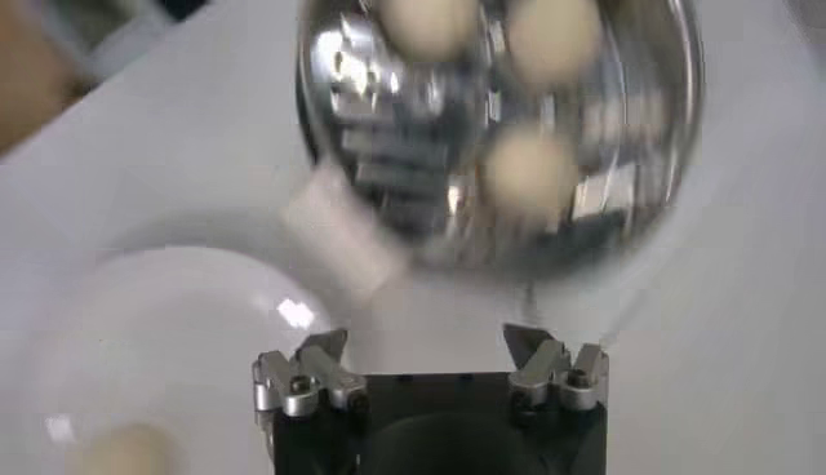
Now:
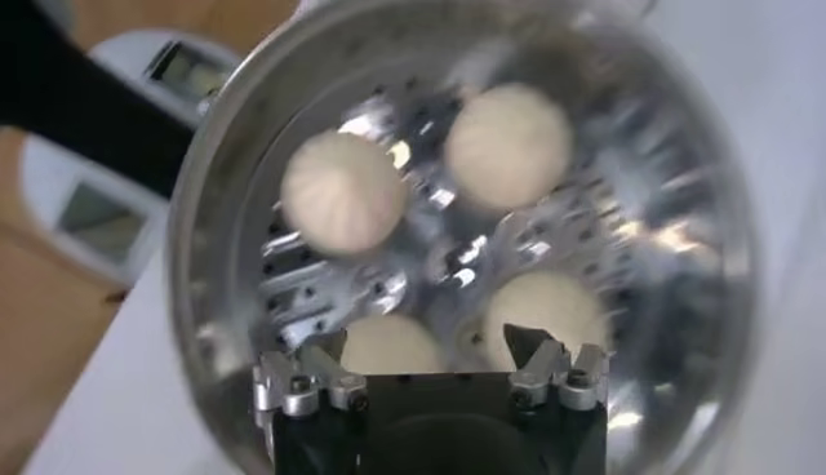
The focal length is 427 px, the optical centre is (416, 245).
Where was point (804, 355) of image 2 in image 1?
[671, 301]
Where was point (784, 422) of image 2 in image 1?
[640, 341]
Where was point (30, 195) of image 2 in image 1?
out of view
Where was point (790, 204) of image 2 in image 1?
[704, 193]
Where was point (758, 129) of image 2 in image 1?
[706, 129]
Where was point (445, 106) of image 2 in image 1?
out of view
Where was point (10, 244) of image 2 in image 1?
out of view
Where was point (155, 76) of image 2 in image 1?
out of view
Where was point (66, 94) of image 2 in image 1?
out of view
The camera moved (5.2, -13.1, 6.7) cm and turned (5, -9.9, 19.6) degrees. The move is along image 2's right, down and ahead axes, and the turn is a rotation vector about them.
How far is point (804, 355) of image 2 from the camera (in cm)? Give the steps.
In image 1: (671, 301)
Lens distortion: small
With the camera's turn undone = (671, 301) rotated by (-5, 9.9, -19.6) degrees = (797, 233)
Shift in y = 233 - 355 = -122 px
Pixels from centre = 233 - 245 = -12 px
Depth = (focal length · move down - pixels from centre · move ahead) / shift = (427 · (-13.1) - (-12) · 6.7) / (-122) = (-5593.7 - (-80.4)) / (-122) = -5513.3 / (-122) = 45.2 cm
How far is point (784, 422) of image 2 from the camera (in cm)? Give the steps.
In image 1: (640, 341)
Lens distortion: small
With the camera's turn undone = (640, 341) rotated by (-5, 9.9, -19.6) degrees = (778, 288)
Shift in y = 288 - 422 = -134 px
Pixels from centre = 288 - 245 = 43 px
Depth = (focal length · move down - pixels from centre · move ahead) / shift = (427 · (-13.1) - 43 · 6.7) / (-134) = (-5593.7 - 288.1) / (-134) = -5881.8 / (-134) = 43.9 cm
